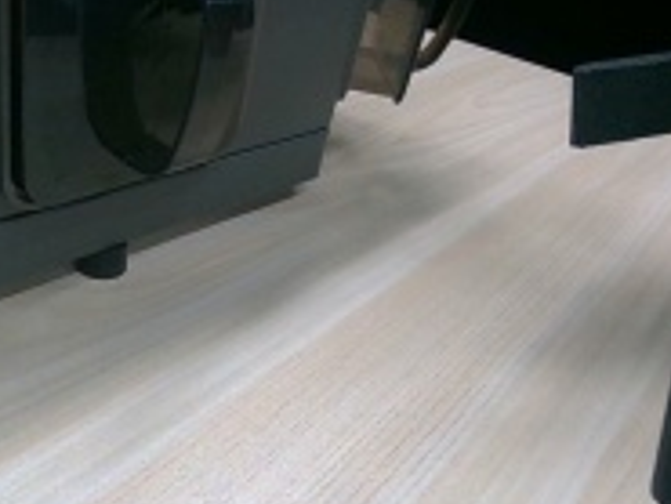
<question>Between the spot at 484,114 and the spot at 350,157, what's closest to the camera?</question>
<answer>The spot at 350,157 is nearer the lens.</answer>
<question>Give me the depth of the spot at 223,135. (in centimeters)</question>
<answer>20.1 cm from the camera.</answer>
<question>Would the spot at 313,433 be more than 40 cm from the camera in this shot? (Y/N)</question>
<answer>N</answer>
<question>Which of the spot at 70,168 and the spot at 611,164 is at the front, depth-wise?</question>
<answer>I'd say the spot at 70,168.</answer>
<question>What's the camera depth reading for the spot at 520,444 in centimeters?</question>
<answer>Maybe 20.9 cm.</answer>
<question>What's the as-the-crow-flies distance from the spot at 223,135 to the spot at 350,157 in centimeters?</question>
<answer>16.1 cm or so.</answer>
